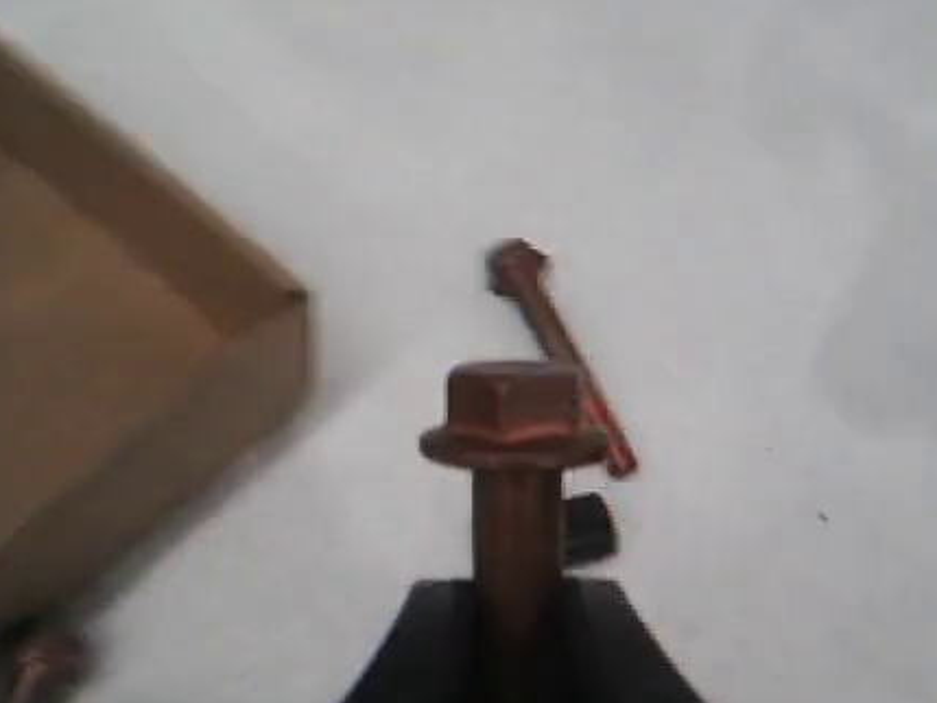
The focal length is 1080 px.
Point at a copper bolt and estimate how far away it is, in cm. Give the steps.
Position in the image: (514, 260)
Edges: (501, 246), (634, 453)
Span in the image = sqrt((634 - 501)^2 + (453 - 246)^2) = 246 px
Real span: about 7.7 cm
Depth = focal length * real span / span in the image = 1080 * 7.7 / 246 = 33.8 cm
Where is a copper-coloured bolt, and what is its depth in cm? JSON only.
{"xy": [514, 429], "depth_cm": 10.1}
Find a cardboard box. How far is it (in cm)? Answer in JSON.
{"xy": [49, 346], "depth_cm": 29.7}
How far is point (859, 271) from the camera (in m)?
0.370
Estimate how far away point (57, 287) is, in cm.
30.6
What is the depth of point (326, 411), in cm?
30.6
